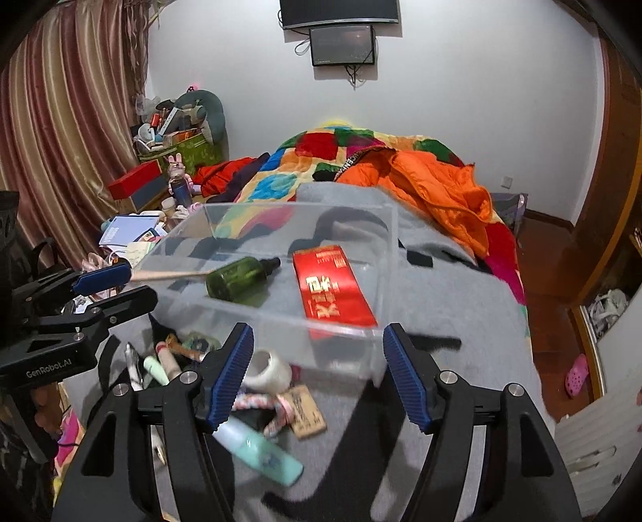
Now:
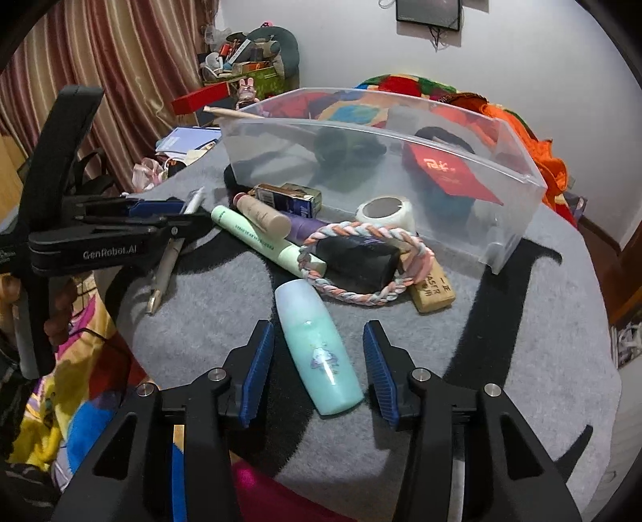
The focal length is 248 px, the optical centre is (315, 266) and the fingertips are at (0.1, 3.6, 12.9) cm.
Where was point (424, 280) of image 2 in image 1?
[297, 418]
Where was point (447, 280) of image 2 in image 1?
[319, 413]
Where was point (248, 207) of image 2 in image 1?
[164, 361]
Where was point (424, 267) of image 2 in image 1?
[289, 416]
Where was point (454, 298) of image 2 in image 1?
[325, 427]
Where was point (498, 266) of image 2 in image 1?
[378, 382]
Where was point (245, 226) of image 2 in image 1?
[164, 379]
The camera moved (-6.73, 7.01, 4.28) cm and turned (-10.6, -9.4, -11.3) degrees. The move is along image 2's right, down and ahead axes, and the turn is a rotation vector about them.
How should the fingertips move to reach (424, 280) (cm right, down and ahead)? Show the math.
Same point in image 1: (297, 418)
Lens distortion: too large to triangulate
Estimated depth ≈ 13.4 cm
Right of the camera ≈ 6.3 cm
Down from the camera ≈ 0.8 cm
Offset = (right, down, depth) - fingertips = (6.3, 0.8, 13.4) - (0.1, 3.6, 12.9) = (6.2, -2.8, 0.5) cm
Between the fingers? no
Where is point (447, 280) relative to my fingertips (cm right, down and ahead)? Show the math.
Same point in image 1: (319, 413)
Lens distortion: too large to triangulate
Estimated depth ≈ 13.3 cm
Right of the camera ≈ 7.8 cm
Down from the camera ≈ 0.9 cm
Offset = (right, down, depth) - fingertips = (7.8, 0.9, 13.3) - (0.1, 3.6, 12.9) = (7.7, -2.7, 0.4) cm
Between the fingers? no
